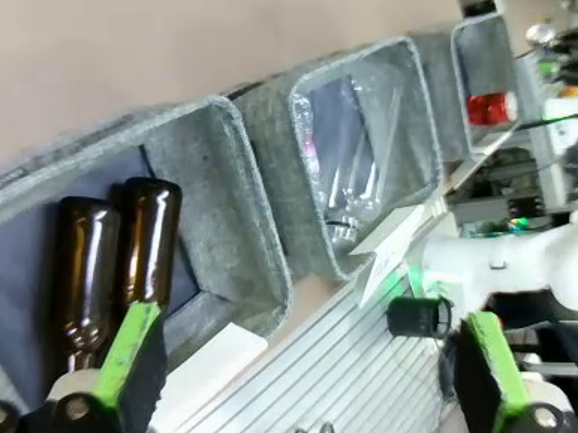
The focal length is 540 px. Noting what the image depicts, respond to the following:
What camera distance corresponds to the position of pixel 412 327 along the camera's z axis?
0.787 meters

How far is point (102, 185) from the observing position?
443 mm

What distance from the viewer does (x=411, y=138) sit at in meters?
0.684

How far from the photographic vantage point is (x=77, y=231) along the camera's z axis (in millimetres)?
379
